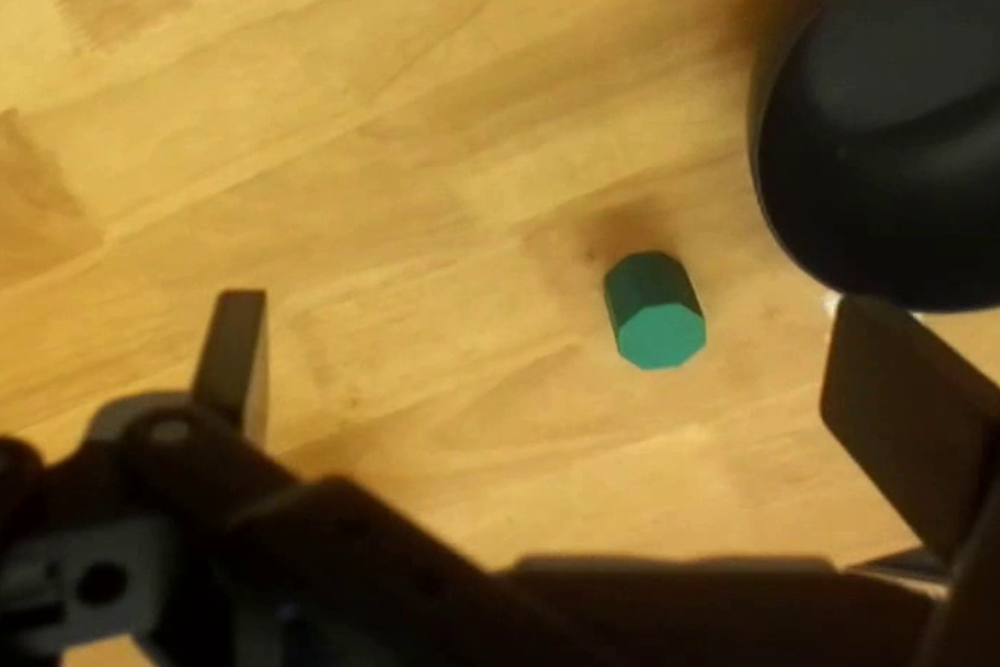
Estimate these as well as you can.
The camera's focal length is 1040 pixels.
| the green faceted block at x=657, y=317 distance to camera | 44.9 cm |
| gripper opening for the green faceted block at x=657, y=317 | 3.6 cm |
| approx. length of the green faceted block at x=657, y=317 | 5.1 cm |
